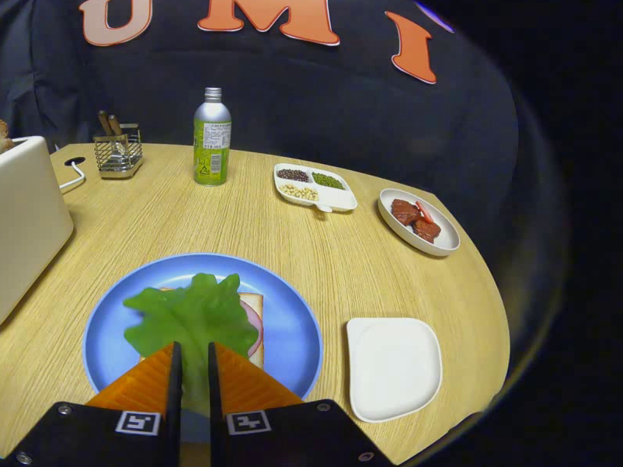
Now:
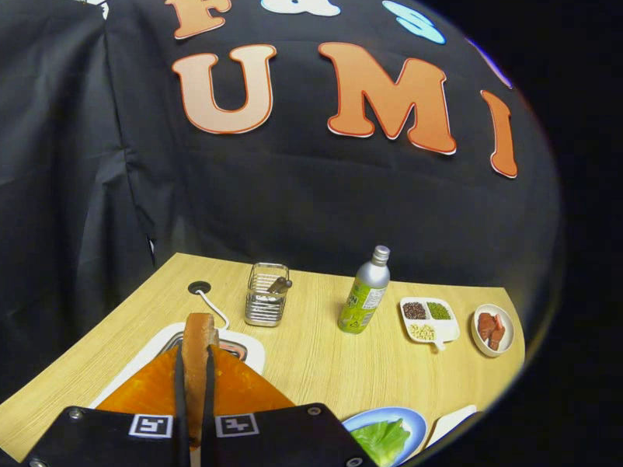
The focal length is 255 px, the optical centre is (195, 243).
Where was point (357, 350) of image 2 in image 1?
[209, 200]
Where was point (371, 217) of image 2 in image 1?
[247, 96]
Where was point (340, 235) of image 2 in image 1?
hidden
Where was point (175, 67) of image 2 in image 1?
[81, 6]
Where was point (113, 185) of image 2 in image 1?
[21, 100]
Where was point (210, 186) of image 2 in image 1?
[102, 89]
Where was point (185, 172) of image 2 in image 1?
[82, 82]
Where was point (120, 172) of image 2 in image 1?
[28, 90]
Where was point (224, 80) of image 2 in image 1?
[116, 8]
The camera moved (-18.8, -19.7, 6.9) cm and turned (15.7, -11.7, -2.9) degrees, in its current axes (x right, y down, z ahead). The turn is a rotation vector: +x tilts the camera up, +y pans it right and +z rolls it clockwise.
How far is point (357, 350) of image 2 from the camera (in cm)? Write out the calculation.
Same point in image 1: (209, 200)
Lens distortion: too large to triangulate
Depth ≈ 36.4 cm
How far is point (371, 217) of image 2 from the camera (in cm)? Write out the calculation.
Same point in image 1: (247, 96)
Lens distortion: too large to triangulate
Depth ≈ 56.8 cm
